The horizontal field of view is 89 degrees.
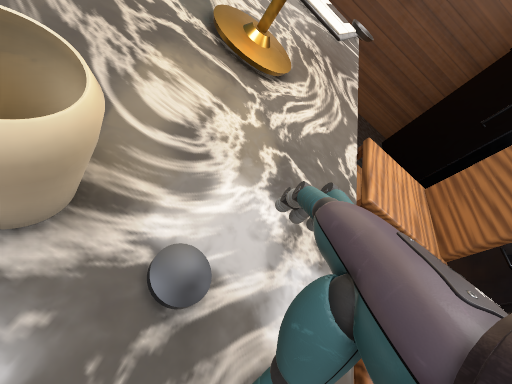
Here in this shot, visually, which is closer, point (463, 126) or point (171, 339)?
point (171, 339)

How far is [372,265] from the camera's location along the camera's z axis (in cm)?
8.6

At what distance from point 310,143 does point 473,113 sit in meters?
2.428

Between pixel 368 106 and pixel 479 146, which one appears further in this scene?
pixel 368 106

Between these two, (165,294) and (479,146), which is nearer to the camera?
(165,294)

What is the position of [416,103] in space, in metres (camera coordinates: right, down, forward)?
(1.805, -0.995, 2.933)

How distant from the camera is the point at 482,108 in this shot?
6.915ft

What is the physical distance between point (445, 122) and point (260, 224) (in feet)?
9.059

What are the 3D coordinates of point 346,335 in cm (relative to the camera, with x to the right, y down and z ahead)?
(3.1, 4.9, 8.8)

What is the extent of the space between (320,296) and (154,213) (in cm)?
20.2

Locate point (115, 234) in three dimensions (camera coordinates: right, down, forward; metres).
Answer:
(-0.121, 0.037, 0.224)

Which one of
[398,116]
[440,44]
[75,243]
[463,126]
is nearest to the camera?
[75,243]

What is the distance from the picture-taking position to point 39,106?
0.205 metres

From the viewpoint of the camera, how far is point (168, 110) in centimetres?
33.5

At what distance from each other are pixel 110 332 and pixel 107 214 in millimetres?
95

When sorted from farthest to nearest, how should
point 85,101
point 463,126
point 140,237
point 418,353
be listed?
point 463,126 > point 140,237 > point 85,101 > point 418,353

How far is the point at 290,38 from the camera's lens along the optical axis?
76.8 centimetres

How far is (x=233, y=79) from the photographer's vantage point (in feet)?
1.528

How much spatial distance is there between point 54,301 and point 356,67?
118.7cm

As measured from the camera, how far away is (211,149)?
343mm

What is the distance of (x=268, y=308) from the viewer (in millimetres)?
271

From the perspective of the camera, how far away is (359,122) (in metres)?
3.032

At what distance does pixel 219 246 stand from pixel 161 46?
12.63 inches
